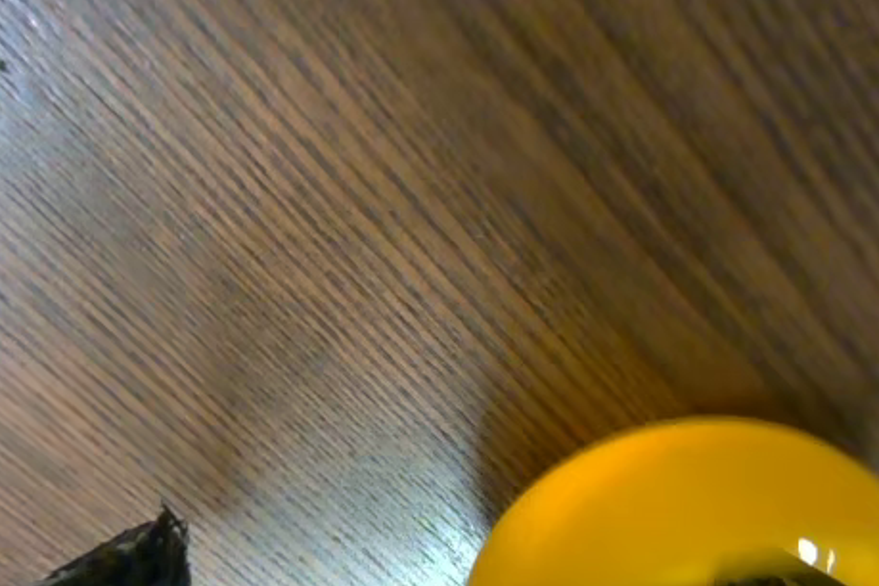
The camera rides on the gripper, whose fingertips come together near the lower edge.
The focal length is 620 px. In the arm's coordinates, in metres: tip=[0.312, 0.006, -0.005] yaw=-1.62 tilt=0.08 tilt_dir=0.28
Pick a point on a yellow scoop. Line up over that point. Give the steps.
Yellow scoop: at (673, 512)
Going straight down, the gripper lands at: (458, 522)
Offset right in the image ≈ 0.030 m
Offset up in the image ≈ 0.013 m
Image right, in the arm's axes = (cos(yaw), sin(yaw)) = (cos(-1.62), sin(-1.62)) = (-0.049, -0.999)
Image up, in the arm's axes = (-sin(yaw), cos(yaw)) = (0.999, -0.049)
Move = offset right × image right + offset up × image up = 0.030 × (-0.049, -0.999) + 0.013 × (0.999, -0.049) = (0.012, -0.031) m
Goal = tip + move = (0.312, 0.006) + (0.012, -0.031) = (0.324, -0.025) m
Length of the move = √(0.012² + (-0.031)²) = 0.033 m
Already lined up (within 0.02 m)? 0.033 ≥ 0.02, so no
